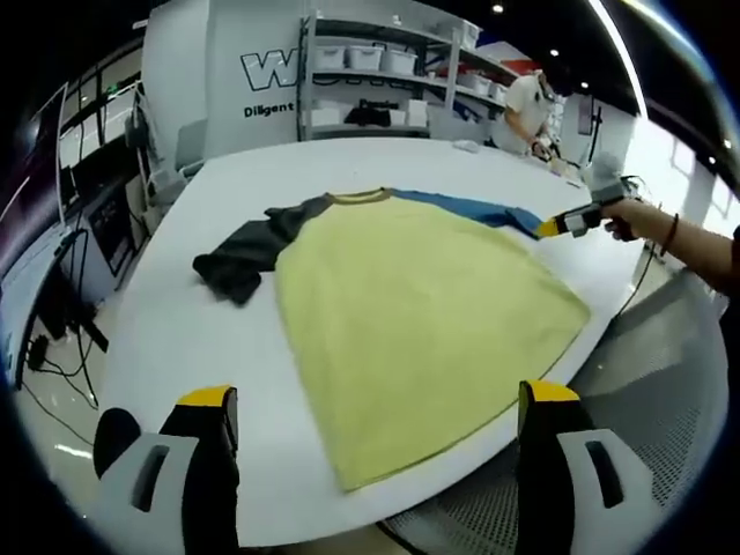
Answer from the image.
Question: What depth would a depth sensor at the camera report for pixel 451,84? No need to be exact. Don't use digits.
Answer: one hundred ninety-three centimetres

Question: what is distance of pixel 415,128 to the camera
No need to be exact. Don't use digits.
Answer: two hundred eighteen centimetres

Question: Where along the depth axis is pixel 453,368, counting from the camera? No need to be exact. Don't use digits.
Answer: nineteen centimetres

